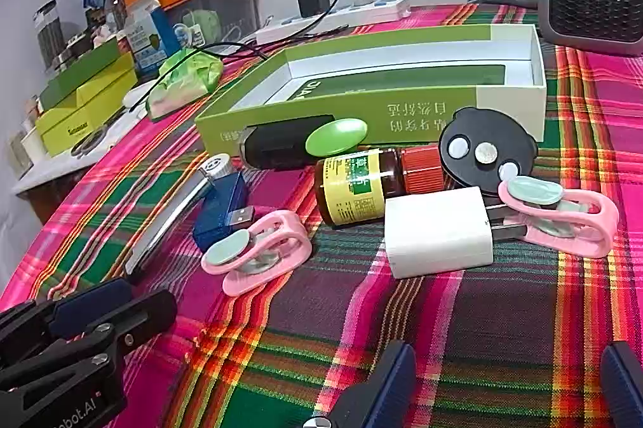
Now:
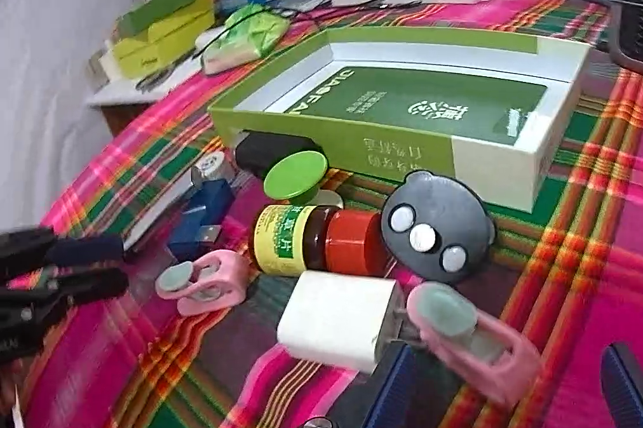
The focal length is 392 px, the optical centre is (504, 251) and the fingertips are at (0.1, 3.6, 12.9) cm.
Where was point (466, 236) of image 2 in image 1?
[516, 151]
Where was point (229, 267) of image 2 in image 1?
[292, 223]
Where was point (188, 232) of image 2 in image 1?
[215, 219]
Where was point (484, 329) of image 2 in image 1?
[569, 198]
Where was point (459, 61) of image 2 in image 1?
[419, 57]
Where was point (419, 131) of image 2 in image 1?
[442, 87]
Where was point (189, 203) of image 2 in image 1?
[204, 200]
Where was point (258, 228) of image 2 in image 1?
[326, 173]
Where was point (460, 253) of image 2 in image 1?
[513, 166]
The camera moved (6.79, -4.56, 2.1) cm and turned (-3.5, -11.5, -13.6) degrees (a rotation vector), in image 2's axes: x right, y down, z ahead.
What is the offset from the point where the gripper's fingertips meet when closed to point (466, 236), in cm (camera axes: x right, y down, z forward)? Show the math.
Match in image 1: (516, 151)
Lens distortion: small
Without the rotation = (516, 151) rotated by (3.5, 11.5, 13.6) degrees = (624, 137)
Shift in x = 624 − 466 = 158 px
Pixels from centre = 624 − 504 = 120 px
Depth = (focal length × move right − pixels from centre × move ahead) / shift = (392 × 6.79 − 120 × 2.1) / 158 = (2661.68 − 252) / 158 = 2409.68 / 158 = 15.3 cm
Right of the camera = (x − centre x) × depth / focal length = (466 − 504) × 15.3 / 392 = -1.5 cm
Down from the camera = (y − centre y) × depth / focal length = (236 − 251) × 15.3 / 392 = -0.6 cm
From the fingertips = (right, down, depth) − fingertips = (-1.5, -0.6, 15.3) − (0.1, 3.6, 12.9) = (-1.6, -4.2, 2.4) cm
If I closed now, would that point be between the fingertips? no
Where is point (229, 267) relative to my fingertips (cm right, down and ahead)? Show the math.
Match in image 1: (292, 223)
Lens distortion: too large to triangulate
Estimated depth ≈ 14.0 cm
Right of the camera ≈ -12.0 cm
Down from the camera ≈ 0.7 cm
From the fingertips = (right, down, depth) − fingertips = (-12.0, 0.7, 14.0) − (0.1, 3.6, 12.9) = (-12.1, -2.9, 1.1) cm
If I closed now, would that point be between the fingertips? no
